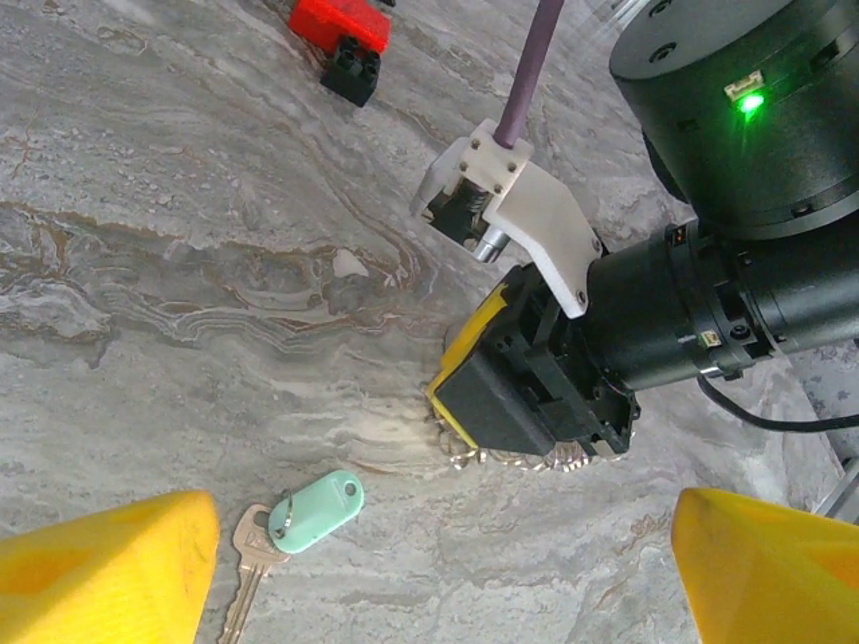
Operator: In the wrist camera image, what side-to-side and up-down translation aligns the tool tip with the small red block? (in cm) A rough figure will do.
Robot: left by 8 cm; up by 10 cm
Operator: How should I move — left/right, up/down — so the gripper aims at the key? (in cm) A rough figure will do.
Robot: left by 8 cm; down by 10 cm
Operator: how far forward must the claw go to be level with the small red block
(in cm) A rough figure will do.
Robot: 31 cm
